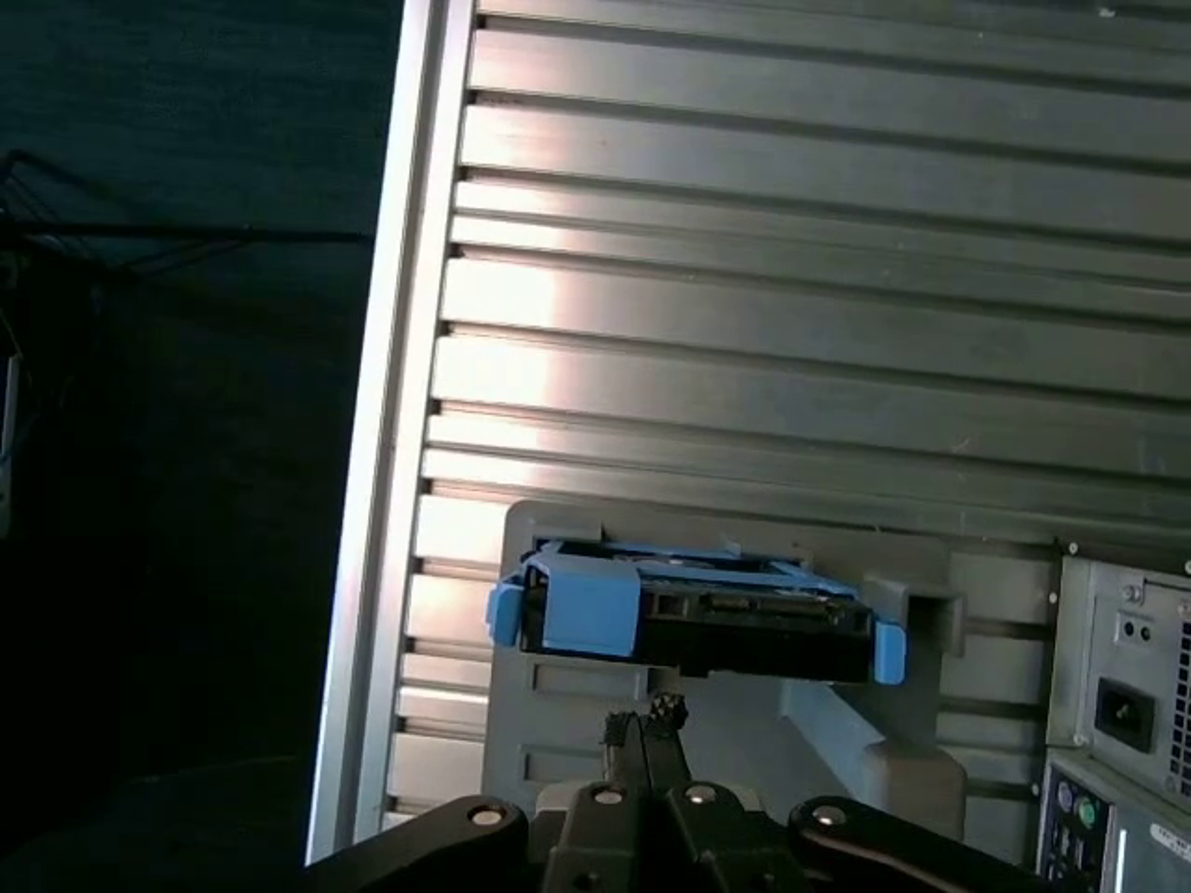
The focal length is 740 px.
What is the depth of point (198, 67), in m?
1.232
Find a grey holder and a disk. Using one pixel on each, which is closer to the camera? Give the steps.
Grey holder: pixel (540, 689), depth ~ 35.3 cm
Disk: pixel (693, 624), depth ~ 21.0 cm
Compare the depths: 21.0 < 35.3
Answer: disk
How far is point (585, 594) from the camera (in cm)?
20.7
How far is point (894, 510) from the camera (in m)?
0.365
